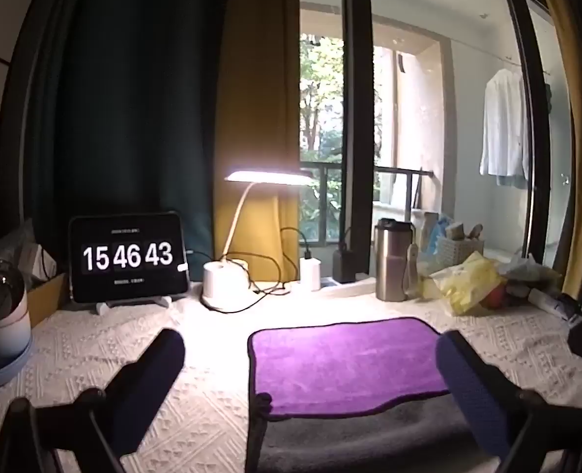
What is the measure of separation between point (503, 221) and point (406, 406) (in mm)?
2685

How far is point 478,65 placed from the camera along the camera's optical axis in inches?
78.63

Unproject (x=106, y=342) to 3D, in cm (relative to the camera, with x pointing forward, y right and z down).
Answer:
(37.5, -28.3, 15.7)

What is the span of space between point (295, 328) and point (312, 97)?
2079mm

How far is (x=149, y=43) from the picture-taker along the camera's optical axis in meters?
0.498

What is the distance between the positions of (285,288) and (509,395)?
1.977ft

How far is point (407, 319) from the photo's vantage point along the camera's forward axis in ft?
1.611

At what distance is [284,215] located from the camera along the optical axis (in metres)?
0.634

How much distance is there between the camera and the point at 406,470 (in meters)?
0.185

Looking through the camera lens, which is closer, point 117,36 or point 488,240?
point 117,36

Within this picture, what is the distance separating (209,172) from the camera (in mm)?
608

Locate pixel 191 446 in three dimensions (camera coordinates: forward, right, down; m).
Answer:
(0.217, -0.095, 0.192)

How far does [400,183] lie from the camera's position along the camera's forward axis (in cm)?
258.3

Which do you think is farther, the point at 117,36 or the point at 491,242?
the point at 491,242

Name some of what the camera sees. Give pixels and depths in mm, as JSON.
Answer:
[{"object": "tablet clock", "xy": [129, 257], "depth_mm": 539}, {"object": "steel tumbler", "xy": [392, 259], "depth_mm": 571}, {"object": "towel", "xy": [345, 363], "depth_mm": 367}, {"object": "white patterned tablecloth", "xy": [89, 348], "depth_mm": 352}, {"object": "lit desk lamp", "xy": [232, 274], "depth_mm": 579}]

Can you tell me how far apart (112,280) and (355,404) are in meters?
0.483

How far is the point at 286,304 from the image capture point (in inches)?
22.53

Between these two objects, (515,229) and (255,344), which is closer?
(255,344)
